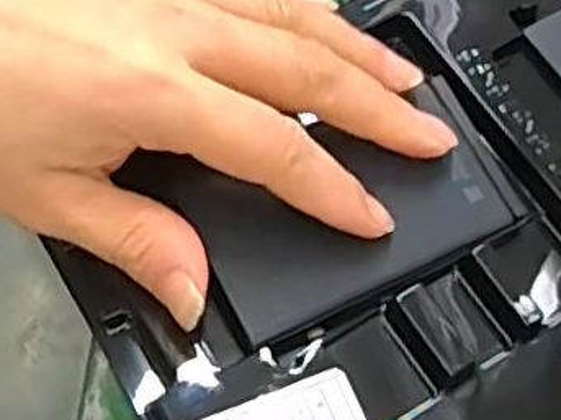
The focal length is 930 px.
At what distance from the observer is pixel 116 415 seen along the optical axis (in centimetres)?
25.4

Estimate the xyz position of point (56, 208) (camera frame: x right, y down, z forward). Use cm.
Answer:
(-5.7, 0.0, 23.9)

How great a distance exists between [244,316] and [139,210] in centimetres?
4.0

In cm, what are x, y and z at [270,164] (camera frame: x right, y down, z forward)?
(-0.2, -1.2, 24.0)

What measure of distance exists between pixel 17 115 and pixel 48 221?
0.097 feet

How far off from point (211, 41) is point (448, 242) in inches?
3.58

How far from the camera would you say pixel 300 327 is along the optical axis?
0.843 feet

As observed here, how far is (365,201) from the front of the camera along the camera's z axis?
25.7cm

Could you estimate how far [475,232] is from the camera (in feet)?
0.902

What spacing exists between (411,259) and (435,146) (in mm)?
34

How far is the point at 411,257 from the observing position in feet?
0.877

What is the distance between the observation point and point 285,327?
0.255 m

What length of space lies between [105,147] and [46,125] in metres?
0.015

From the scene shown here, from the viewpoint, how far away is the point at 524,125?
28.8 cm

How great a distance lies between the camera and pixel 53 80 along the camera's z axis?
8.80 inches

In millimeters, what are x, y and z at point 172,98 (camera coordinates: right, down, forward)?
(-26, -27, 228)

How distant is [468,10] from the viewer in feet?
1.001
